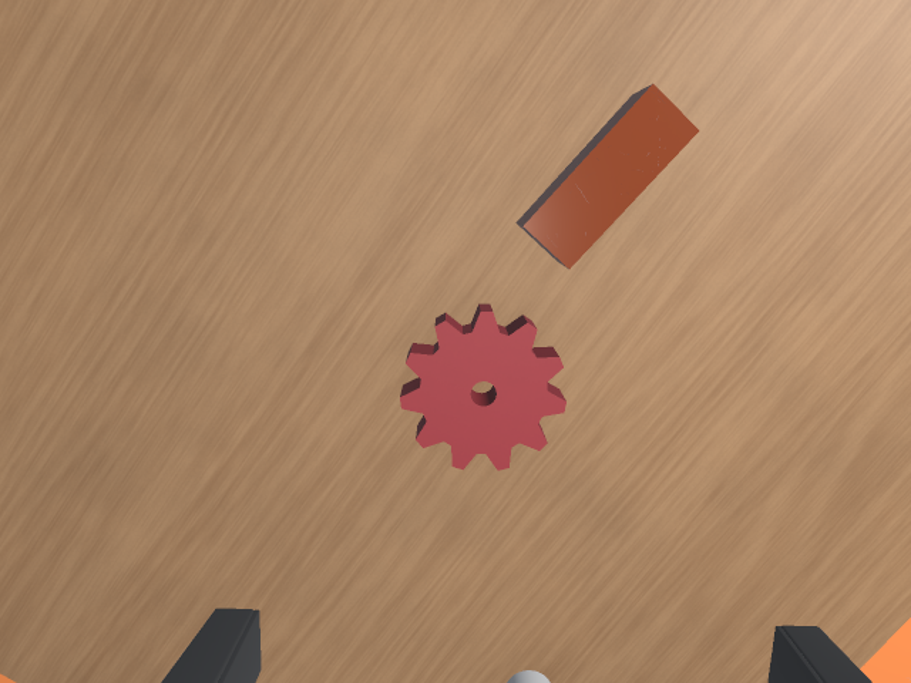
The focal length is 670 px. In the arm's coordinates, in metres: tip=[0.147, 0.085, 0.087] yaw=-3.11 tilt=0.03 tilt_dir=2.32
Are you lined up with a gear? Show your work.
Gear: at (491, 409)
Where the gripper would land: (478, 391)
Gap right in the image ≈ 0.004 m
Gap up in the image ≈ -0.002 m
Image right, in the arm's axes = (cos(yaw), sin(yaw)) = (cos(-3.11), sin(-3.11)) = (-1.000, -0.032)
Image up, in the arm's axes = (-sin(yaw), cos(yaw)) = (0.032, -1.000)
Move = gap right * image right + gap up * image up = 0.004 * (-1.000, -0.032) + (-0.002) * (0.032, -1.000) = (-0.004, 0.002) m
Target = tip + move = (0.147, 0.085) + (-0.004, 0.002) = (0.143, 0.087) m
Length of the move = sqrt((-0.004)^2 + 0.002^2) = 0.004 m
Lined up (within 0.02 m)? 0.004 < 0.02, so yes
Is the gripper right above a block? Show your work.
Block: at (608, 175)
Where the gripper would land: (478, 391)
Gap right in the image ≈ 0.033 m
Gap up in the image ≈ 0.070 m
Image right, in the arm's axes = (cos(yaw), sin(yaw)) = (cos(-3.11), sin(-3.11)) = (-1.000, -0.032)
Image up, in the arm's axes = (-sin(yaw), cos(yaw)) = (0.032, -1.000)
Move = gap right * image right + gap up * image up = 0.033 * (-1.000, -0.032) + 0.070 * (0.032, -1.000) = (-0.031, -0.071) m
Target = tip + move = (0.147, 0.085) + (-0.031, -0.071) = (0.116, 0.014) m
Length of the move = sqrt((-0.031)^2 + (-0.071)^2) = 0.077 m
Lined up (within 0.02 m)? 0.077 >= 0.02, so no
